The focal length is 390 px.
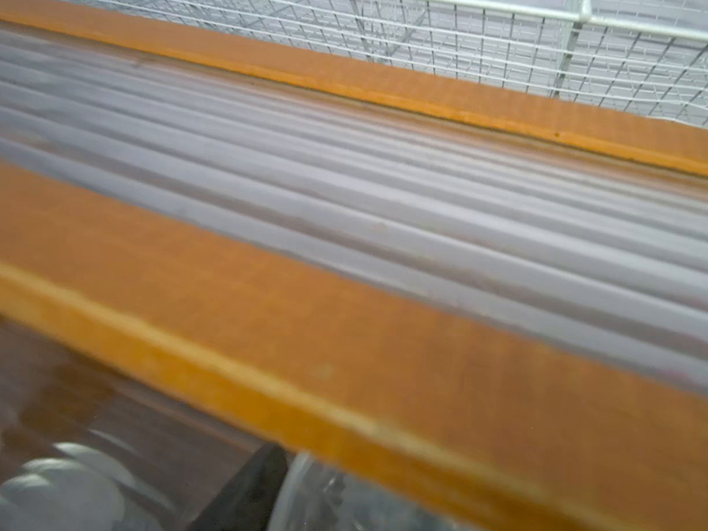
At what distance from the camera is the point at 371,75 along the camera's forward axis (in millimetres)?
116

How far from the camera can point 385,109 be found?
10.5cm

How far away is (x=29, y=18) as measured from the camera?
0.501 feet

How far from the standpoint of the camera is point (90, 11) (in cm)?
16.1

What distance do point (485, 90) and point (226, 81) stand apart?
0.250 feet

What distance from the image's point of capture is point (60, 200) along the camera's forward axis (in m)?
0.070

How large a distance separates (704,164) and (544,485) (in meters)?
0.088

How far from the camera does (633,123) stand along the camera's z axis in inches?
3.59

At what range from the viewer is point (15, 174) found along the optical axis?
77 millimetres

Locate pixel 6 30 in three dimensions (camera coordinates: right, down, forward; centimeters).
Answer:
(-11.7, -7.6, 15.2)

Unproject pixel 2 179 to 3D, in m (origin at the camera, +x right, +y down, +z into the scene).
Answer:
(-0.058, -0.014, 0.075)

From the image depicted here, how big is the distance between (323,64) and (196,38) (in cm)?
4.9

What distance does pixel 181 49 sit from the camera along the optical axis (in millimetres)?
132

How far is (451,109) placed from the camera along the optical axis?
0.100 m

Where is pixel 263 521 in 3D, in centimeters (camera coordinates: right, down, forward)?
(-1.5, 4.2, 7.4)

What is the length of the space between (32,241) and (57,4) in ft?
0.507
